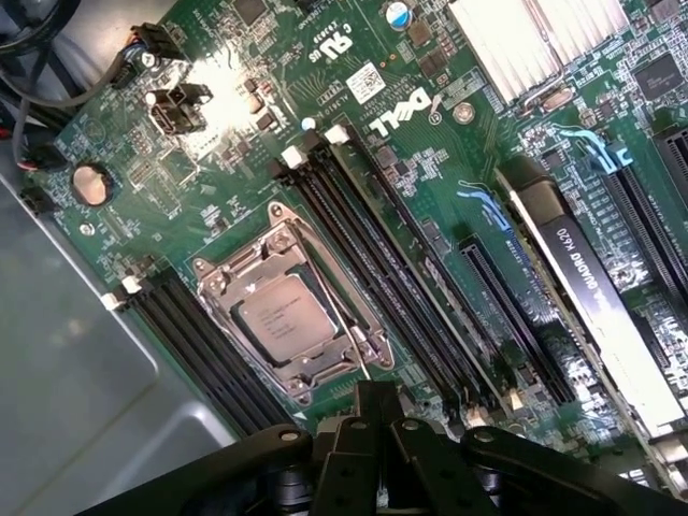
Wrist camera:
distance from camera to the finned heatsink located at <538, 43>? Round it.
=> Estimated at 6 inches.
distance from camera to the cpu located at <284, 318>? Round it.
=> Estimated at 8 inches.
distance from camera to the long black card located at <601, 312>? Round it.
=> Estimated at 5 inches.
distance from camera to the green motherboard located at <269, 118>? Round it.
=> Estimated at 7 inches.
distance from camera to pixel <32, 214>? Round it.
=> Estimated at 9 inches.
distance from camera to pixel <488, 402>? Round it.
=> Estimated at 8 inches.
